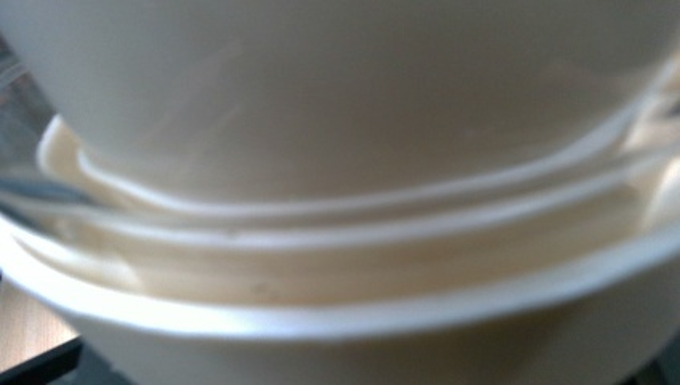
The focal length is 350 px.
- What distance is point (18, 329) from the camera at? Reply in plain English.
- Along the camera's viewing axis, point (18, 329) is 26.1 centimeters out.
